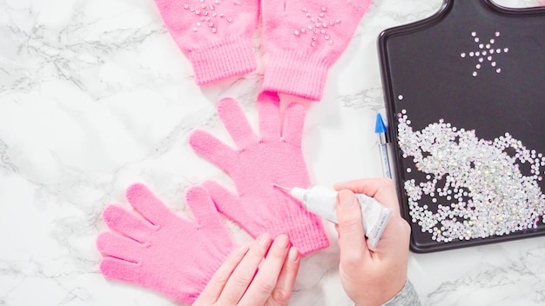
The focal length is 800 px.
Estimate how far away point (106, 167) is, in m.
0.88
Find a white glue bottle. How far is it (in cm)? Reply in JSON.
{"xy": [328, 211], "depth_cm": 81.8}
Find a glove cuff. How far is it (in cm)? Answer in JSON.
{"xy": [296, 74], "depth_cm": 87.8}
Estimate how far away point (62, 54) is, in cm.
88.6
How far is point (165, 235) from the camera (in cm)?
88.1
